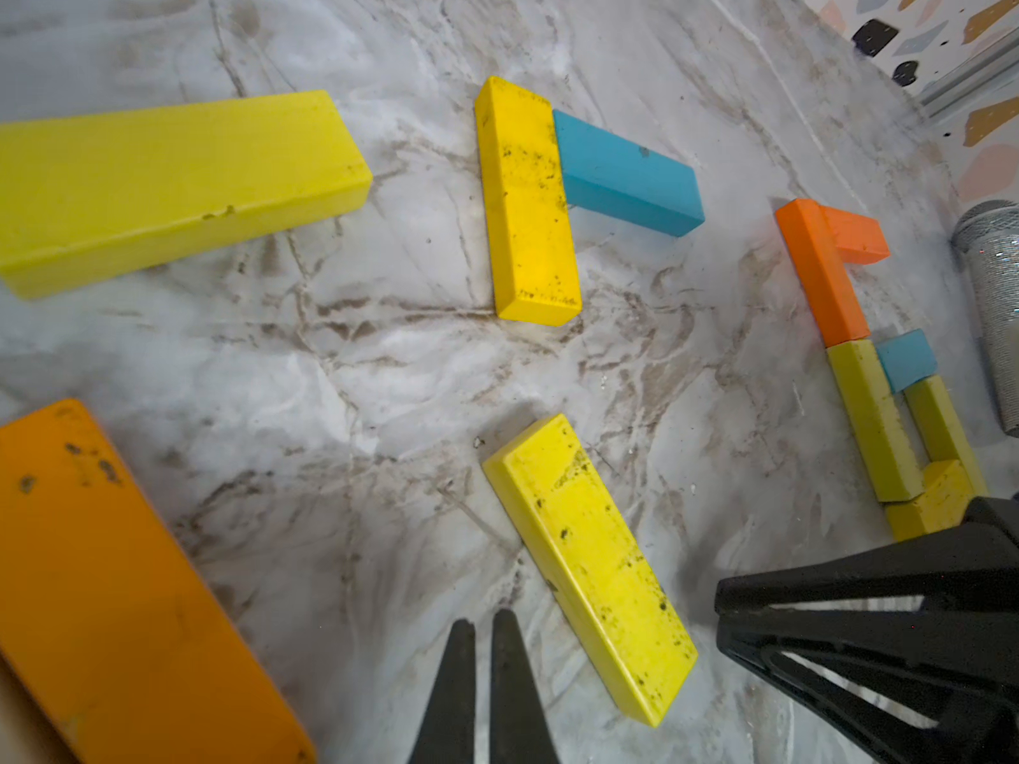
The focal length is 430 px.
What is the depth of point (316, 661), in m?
0.10
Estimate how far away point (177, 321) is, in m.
0.11
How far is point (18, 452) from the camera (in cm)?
8.1
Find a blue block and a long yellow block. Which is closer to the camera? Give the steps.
Blue block: at (621, 181), depth ≈ 18.7 cm
Long yellow block: at (536, 284), depth ≈ 14.9 cm
Compare the depths: 14.9 < 18.7
Closer: long yellow block
